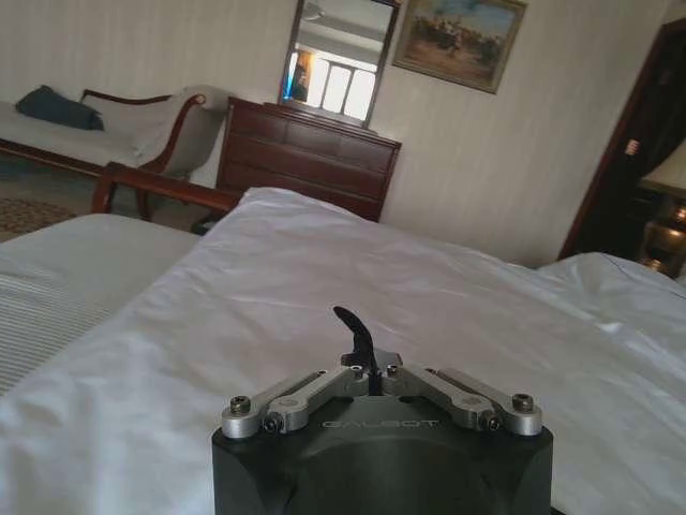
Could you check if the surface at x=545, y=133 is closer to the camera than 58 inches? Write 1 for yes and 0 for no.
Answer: 0
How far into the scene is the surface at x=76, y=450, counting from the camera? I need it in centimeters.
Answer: about 32.7 centimeters
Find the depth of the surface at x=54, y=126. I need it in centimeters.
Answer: about 277.6 centimeters
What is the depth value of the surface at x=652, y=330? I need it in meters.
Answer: about 1.029 meters
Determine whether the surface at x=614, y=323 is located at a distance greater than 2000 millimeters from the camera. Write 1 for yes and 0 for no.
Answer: 0
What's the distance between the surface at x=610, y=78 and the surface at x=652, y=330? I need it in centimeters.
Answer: about 279.3 centimeters
